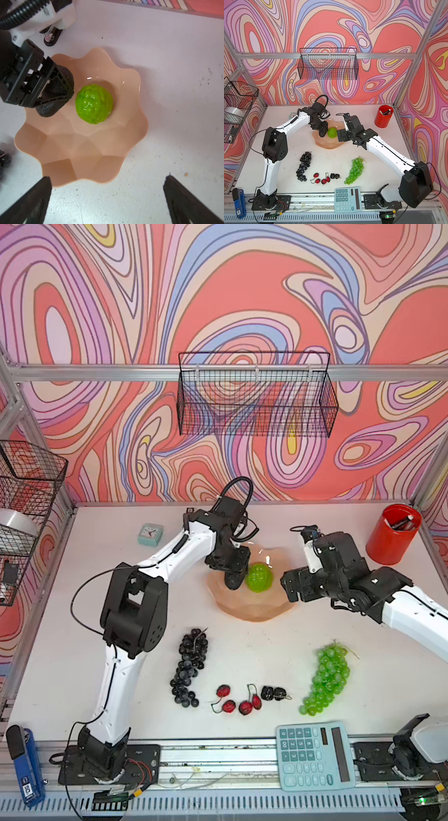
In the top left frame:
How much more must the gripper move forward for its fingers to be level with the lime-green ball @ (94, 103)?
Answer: approx. 0.143 meters
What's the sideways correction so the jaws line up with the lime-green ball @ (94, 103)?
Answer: 0.022 meters left
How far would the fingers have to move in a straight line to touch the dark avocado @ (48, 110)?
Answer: approx. 0.177 meters
